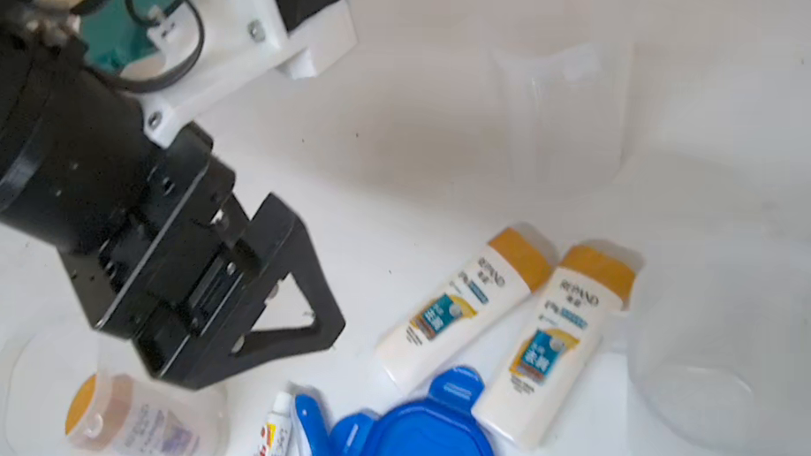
[INFO] approx. length of the white bottle at <588, 289>: 12.5cm
[INFO] camera depth of the white bottle at <588, 289>: 37.3cm
